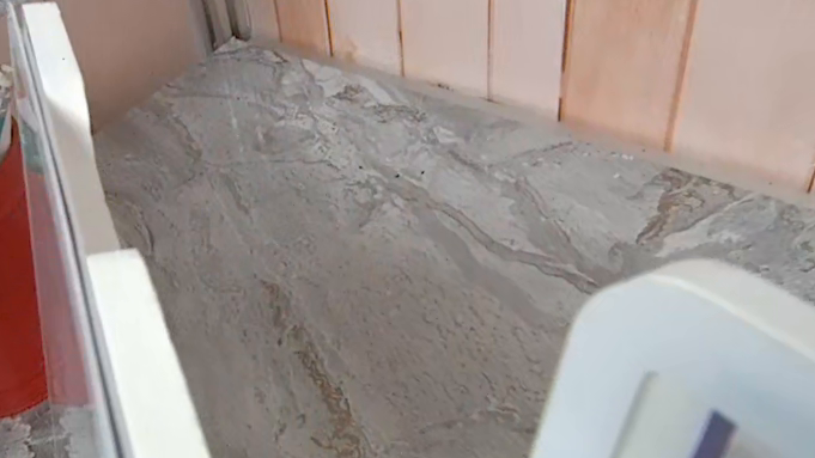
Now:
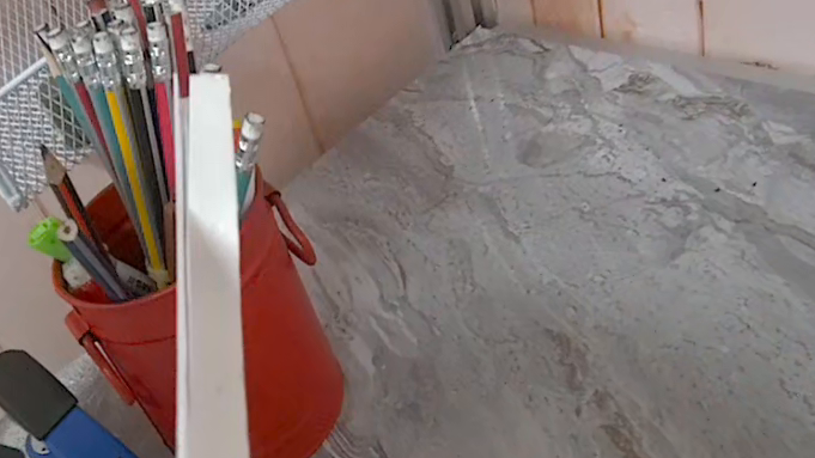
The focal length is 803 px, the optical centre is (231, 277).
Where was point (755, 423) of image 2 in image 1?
[404, 345]
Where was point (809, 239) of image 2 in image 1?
[455, 213]
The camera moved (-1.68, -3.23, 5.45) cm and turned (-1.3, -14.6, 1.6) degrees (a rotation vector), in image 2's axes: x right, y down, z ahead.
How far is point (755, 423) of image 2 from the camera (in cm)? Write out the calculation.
Match in image 1: (404, 345)
Lens distortion: small, but non-square pixels can throw off triangulation
Depth ≈ 29.4 cm
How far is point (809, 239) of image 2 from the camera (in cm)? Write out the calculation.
Match in image 1: (455, 213)
Lens distortion: small
With the camera's turn undone = (455, 213) rotated by (1.3, 14.6, -1.6) degrees = (696, 176)
Shift in x = 696 − 809 = -113 px
Pixels from centre = 696 − 231 = 465 px
Depth = (focal length × move right − pixels from centre × move ahead) / shift = (803 × (-1.68) − 465 × 5.45) / (-113) = (-1349.04 − 2534.25) / (-113) = -3883.29 / (-113) = 34.4 cm
